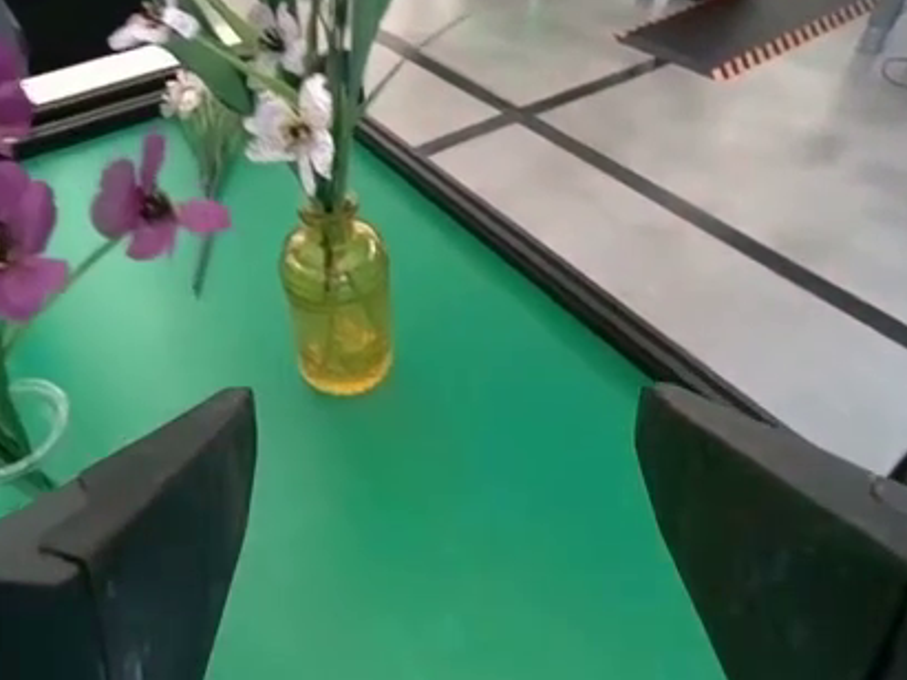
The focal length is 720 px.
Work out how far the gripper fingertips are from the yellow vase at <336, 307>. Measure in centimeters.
The distance from the fingertips to the yellow vase at <336, 307> is 30.6 centimeters.

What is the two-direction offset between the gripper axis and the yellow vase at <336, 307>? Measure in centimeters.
The alignment correction needed for the yellow vase at <336, 307> in the gripper's own frame is 3.1 centimeters to the left and 9.4 centimeters down.

